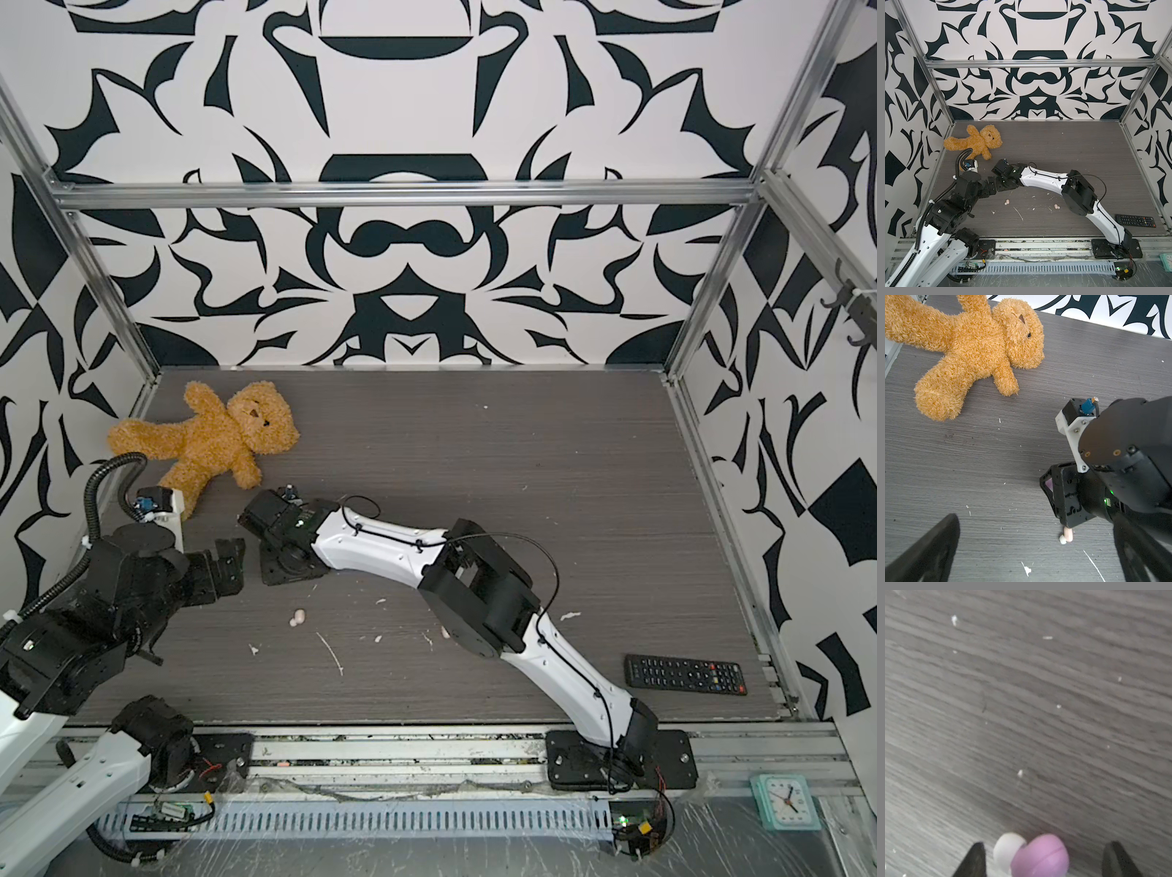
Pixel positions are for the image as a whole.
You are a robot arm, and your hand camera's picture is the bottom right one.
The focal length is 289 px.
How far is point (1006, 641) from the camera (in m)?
0.103
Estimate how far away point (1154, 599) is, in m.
0.087
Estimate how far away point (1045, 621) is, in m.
0.098
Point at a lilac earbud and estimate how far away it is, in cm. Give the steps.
Position in the image: (1039, 866)
Edge pixels: (1009, 874), (1057, 836)
Span in pixels = sqrt((1057 - 1009)**2 + (874 - 836)**2) = 61 px
Actual span ~ 2.0 cm
Distance from the camera = focal length * actual span / span in pixels = 289 * 2.0 / 61 = 9.5 cm
